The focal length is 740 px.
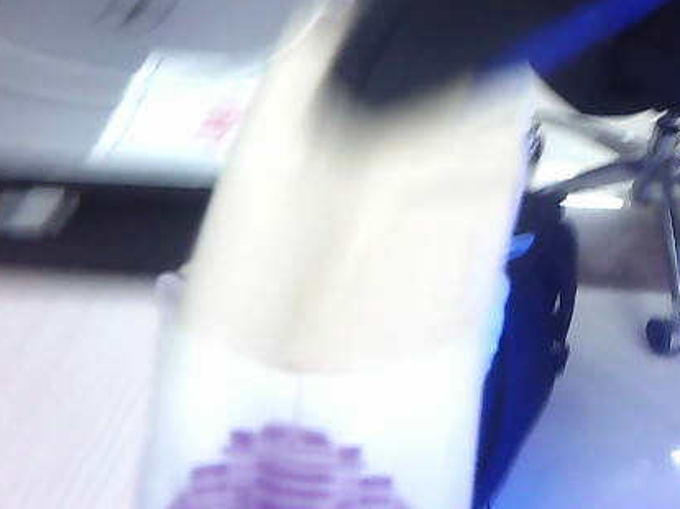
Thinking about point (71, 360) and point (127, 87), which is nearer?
point (71, 360)

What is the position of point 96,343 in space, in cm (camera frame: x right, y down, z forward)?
(-9.4, 3.4, 30.1)

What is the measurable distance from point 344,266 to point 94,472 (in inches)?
7.06

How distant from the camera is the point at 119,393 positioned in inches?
11.21

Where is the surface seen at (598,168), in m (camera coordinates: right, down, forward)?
(0.480, -0.159, 1.346)

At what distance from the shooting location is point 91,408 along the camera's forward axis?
28.0 cm

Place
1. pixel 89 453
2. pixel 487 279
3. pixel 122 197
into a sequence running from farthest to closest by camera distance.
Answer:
1. pixel 122 197
2. pixel 89 453
3. pixel 487 279

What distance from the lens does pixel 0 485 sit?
10.16 inches

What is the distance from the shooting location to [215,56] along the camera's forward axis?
417 millimetres

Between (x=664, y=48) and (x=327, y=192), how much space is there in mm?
958

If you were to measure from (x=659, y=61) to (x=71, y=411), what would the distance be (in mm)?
909

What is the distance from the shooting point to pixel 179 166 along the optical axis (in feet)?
1.150

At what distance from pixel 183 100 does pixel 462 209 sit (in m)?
0.285

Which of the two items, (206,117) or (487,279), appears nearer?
(487,279)

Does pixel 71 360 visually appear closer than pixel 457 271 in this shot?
No

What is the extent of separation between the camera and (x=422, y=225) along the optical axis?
0.125m

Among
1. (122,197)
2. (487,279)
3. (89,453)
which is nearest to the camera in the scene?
(487,279)

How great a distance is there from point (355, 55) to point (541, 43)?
3.3 centimetres

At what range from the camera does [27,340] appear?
0.302 m

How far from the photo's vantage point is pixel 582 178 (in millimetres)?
1332

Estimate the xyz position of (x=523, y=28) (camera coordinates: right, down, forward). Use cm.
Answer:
(3.1, -3.8, 12.3)

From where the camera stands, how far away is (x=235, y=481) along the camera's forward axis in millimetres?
83
